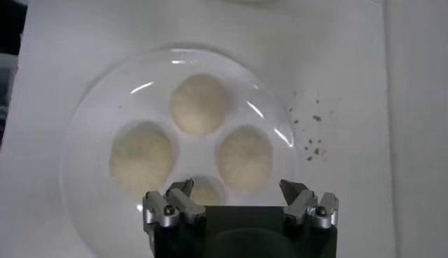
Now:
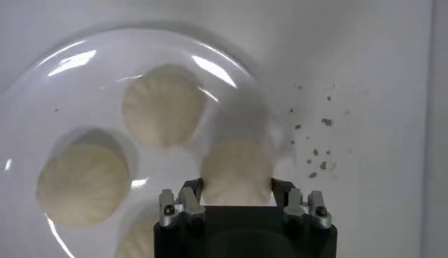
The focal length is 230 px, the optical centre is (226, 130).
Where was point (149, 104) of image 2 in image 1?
[187, 103]
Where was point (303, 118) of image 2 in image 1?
[299, 114]
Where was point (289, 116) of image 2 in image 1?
[289, 114]
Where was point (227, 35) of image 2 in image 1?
[242, 54]
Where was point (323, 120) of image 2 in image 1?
[314, 117]
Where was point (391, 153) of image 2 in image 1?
[366, 142]
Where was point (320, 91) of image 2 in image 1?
[311, 95]
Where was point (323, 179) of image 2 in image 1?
[316, 161]
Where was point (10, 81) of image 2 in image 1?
[84, 86]
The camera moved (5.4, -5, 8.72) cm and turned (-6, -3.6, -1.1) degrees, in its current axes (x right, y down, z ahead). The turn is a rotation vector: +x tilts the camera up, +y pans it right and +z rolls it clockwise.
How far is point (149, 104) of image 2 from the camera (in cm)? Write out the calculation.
Same point in image 1: (187, 103)
Lens distortion: small
Corrected for the turn = (187, 103) rotated by (6, 3.6, 1.1) degrees = (202, 78)
Parallax in x = 202 - 149 = 53 px
Pixels from centre = 202 - 226 = -24 px
Depth = (focal length · move right - pixels from centre · move ahead) / parallax = (230 · 5.4 - (-24) · 8.72) / 53 = (1242 - (-209.28)) / 53 = 1451.28 / 53 = 27.4 cm
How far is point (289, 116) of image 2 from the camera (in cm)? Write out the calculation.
Same point in image 1: (289, 114)
Lens distortion: small
Corrected for the turn = (289, 114) rotated by (6, 3.6, 1.1) degrees = (306, 90)
Parallax in y = 90 - 116 = -26 px
Pixels from centre = 90 - 130 = -40 px
Depth = (focal length · move down - pixels from centre · move ahead) / parallax = (230 · (-5) - (-40) · 8.72) / (-26) = (-1150 - (-348.8)) / (-26) = -801.2 / (-26) = 30.8 cm
